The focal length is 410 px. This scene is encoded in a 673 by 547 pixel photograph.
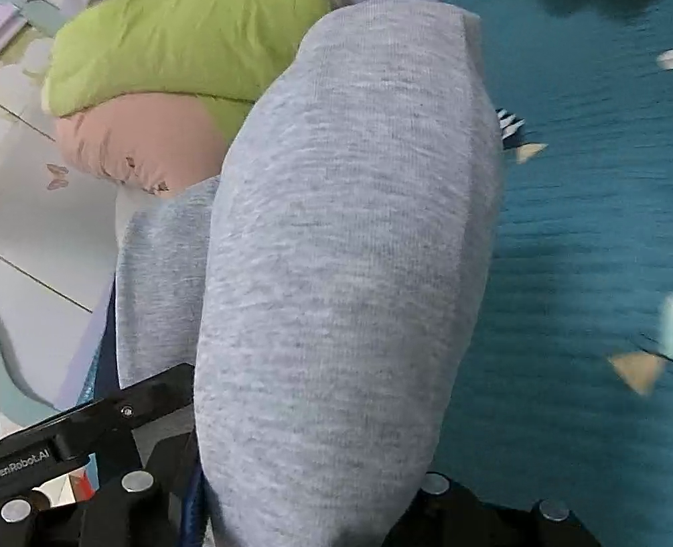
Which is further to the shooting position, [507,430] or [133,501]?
[507,430]

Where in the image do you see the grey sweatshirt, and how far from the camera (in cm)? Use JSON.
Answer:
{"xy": [348, 241], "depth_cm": 7.2}

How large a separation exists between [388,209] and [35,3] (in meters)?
1.60

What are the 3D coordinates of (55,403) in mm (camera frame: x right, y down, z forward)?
(-830, 384, 983)

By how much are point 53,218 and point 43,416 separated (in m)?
0.60

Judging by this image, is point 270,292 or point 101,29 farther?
point 101,29

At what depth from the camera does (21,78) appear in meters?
0.93

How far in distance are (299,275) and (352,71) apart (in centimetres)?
4.6

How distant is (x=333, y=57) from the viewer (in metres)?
0.09

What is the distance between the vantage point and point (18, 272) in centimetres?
93.8

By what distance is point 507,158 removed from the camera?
42.5 cm

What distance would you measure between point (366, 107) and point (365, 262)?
3.2cm

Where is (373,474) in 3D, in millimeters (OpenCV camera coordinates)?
(7, 34, 66)

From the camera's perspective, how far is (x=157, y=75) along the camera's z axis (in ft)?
1.86

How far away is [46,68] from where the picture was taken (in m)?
0.99

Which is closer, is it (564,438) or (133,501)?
(133,501)

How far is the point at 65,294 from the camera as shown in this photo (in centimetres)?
104.1

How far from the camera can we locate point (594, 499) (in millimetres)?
211
